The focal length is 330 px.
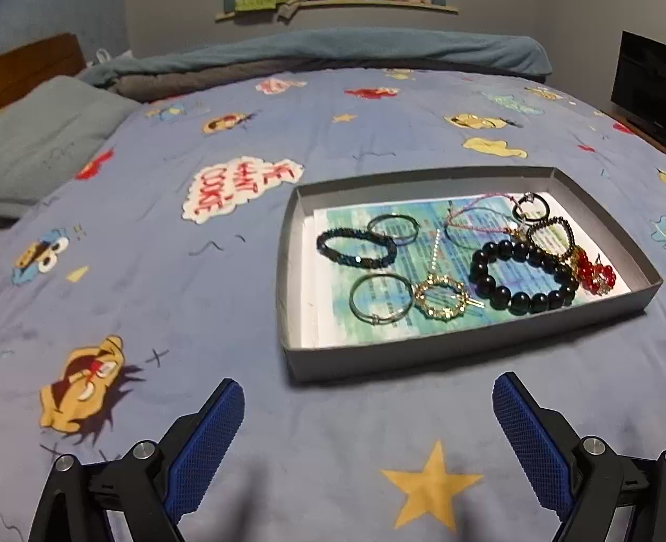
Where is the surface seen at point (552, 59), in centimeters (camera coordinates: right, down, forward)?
(144.7, -151.6, 151.6)

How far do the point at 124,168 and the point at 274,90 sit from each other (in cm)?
45.6

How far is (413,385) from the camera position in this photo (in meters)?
0.18

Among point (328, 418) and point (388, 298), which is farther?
point (388, 298)

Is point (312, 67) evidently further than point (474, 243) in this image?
Yes

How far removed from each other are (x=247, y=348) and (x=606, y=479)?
20.9 centimetres

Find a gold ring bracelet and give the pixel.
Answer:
[441,298]

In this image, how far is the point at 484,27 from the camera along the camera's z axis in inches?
66.40

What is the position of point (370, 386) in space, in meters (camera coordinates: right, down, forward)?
(0.021, 0.067, 0.180)

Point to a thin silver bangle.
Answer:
[378,295]

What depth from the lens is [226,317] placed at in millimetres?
236

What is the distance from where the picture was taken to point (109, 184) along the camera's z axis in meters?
0.44

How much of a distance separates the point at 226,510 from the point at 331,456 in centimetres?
6.6

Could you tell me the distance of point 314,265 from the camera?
26.7 cm

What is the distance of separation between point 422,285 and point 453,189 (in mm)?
139

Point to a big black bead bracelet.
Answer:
[520, 280]

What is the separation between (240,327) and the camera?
0.748 ft

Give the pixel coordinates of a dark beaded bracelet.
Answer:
[356, 248]

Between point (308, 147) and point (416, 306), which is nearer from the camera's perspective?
point (416, 306)

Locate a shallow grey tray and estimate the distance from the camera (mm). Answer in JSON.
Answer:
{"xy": [422, 351], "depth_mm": 174}

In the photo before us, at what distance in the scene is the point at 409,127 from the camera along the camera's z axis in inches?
19.38

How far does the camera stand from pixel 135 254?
303 mm
